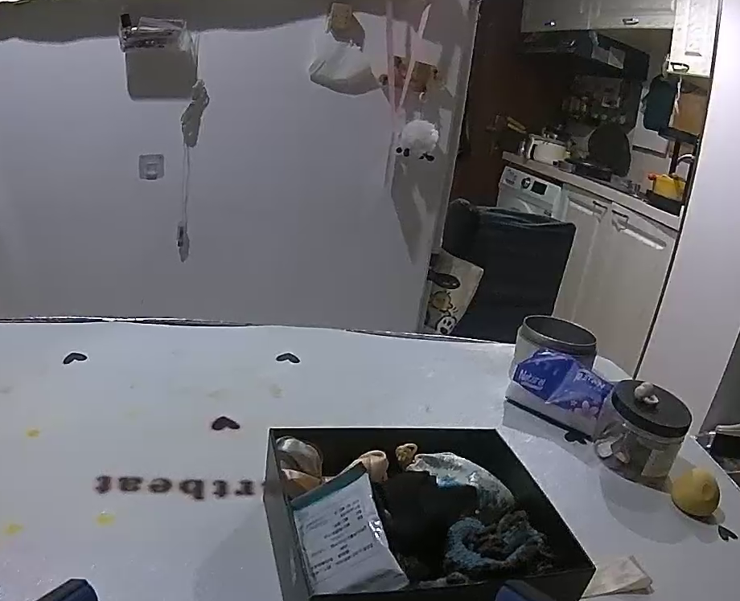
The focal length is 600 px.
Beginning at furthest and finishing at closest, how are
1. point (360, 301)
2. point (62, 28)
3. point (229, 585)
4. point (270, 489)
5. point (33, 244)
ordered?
point (360, 301)
point (33, 244)
point (62, 28)
point (270, 489)
point (229, 585)

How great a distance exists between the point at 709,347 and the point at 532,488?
69.40 inches

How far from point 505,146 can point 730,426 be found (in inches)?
90.51

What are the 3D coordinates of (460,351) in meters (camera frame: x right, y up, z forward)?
(0.130, -0.070, 0.856)

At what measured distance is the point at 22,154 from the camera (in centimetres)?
121.0

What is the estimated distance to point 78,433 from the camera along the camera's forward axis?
1.708 ft

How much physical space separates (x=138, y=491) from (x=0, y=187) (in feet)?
3.641

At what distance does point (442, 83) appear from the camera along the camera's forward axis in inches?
53.51

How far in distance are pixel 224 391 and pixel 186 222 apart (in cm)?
81.7

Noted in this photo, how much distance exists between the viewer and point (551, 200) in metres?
3.002

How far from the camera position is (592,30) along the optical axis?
2.768m

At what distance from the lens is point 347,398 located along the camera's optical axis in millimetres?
670

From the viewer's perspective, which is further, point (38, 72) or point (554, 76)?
point (554, 76)

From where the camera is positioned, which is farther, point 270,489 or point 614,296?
point 614,296

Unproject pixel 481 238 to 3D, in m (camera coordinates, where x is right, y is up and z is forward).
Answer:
(0.294, 0.172, 1.576)

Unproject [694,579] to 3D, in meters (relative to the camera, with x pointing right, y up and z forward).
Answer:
(0.314, -0.237, 0.459)

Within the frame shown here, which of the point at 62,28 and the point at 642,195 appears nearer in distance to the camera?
the point at 62,28

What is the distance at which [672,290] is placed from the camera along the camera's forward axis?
2.087 m

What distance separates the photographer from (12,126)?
3.868 feet

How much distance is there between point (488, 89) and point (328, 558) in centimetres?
362.0

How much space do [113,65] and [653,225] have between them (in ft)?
6.486

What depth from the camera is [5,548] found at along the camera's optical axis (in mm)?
362

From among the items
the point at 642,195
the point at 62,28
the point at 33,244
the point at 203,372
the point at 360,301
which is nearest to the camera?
the point at 203,372
